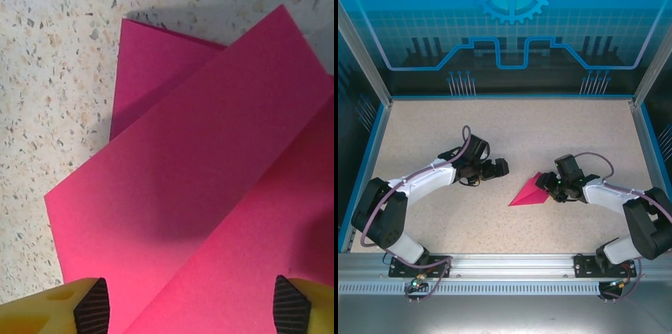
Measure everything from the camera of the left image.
[INFO] the pink sheet at (237, 183) horizontal offset from tool tip (centimetres): 1.2 to the right
[INFO] fingertip plane to the pink sheet at (237, 183) (centimetres): 1.1
[INFO] the pink sheet at (237, 183) above/below tool axis (wrist cam) (centimetres): 2.9 up
